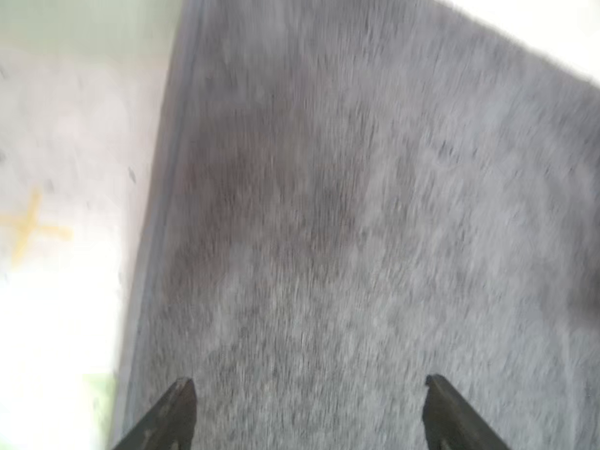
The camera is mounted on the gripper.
To be level with the dark grey terry towel @ (396, 180), the gripper must still advance 5.1 inches.
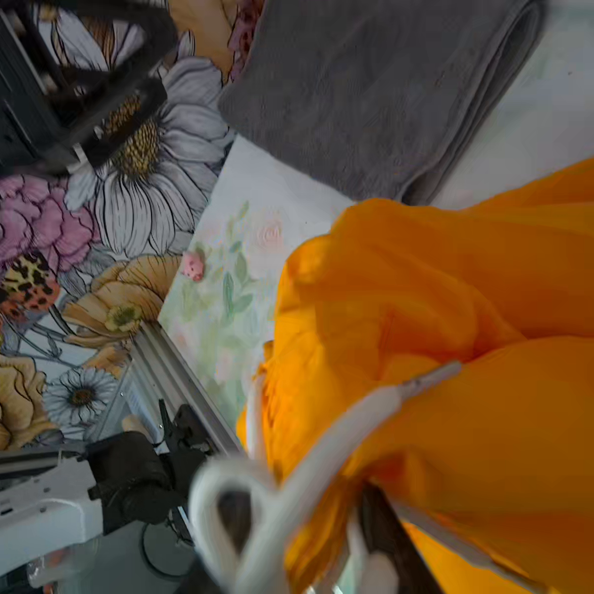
To be level with the dark grey towel @ (369, 87), the gripper must still advance 14.3 inches.
